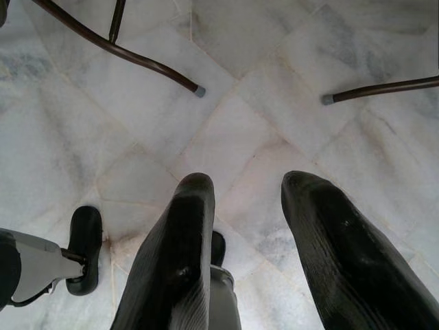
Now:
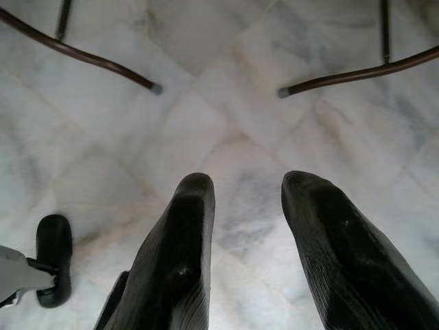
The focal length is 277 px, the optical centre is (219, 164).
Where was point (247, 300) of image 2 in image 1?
[283, 309]
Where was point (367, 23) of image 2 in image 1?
[417, 29]
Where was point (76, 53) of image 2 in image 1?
[127, 55]
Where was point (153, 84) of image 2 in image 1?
[196, 86]
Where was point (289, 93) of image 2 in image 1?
[333, 100]
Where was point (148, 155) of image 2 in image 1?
[189, 156]
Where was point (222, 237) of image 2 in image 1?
[260, 243]
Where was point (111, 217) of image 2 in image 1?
[151, 216]
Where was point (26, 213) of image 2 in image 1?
[70, 207]
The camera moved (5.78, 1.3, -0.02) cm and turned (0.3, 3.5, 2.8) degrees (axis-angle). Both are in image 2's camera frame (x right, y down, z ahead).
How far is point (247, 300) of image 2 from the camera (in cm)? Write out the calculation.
Same point in image 1: (283, 309)
Lens distortion: small
With the camera's turn undone = (283, 309) rotated by (-0.3, -3.5, -2.8) degrees = (272, 306)
Parallax in x = 272 - 247 = 25 px
Pixels from centre = 272 - 219 = 53 px
Depth = (focal length · move right - pixels from centre · move ahead) / parallax = (277 · 5.78 - 53 · (-0.02)) / 25 = (1601.06 - (-1.06)) / 25 = 1602.12 / 25 = 64.1 cm
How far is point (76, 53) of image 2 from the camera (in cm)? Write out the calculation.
Same point in image 1: (127, 55)
Lens distortion: small
With the camera's turn undone = (127, 55) rotated by (-0.3, -3.5, -2.8) degrees = (103, 59)
Parallax in x = 103 - 76 = 27 px
Pixels from centre = 103 - 219 = -116 px
Depth = (focal length · move right - pixels from centre · move ahead) / parallax = (277 · 5.78 - (-116) · (-0.02)) / 27 = (1601.06 - 2.32) / 27 = 1598.74 / 27 = 59.2 cm
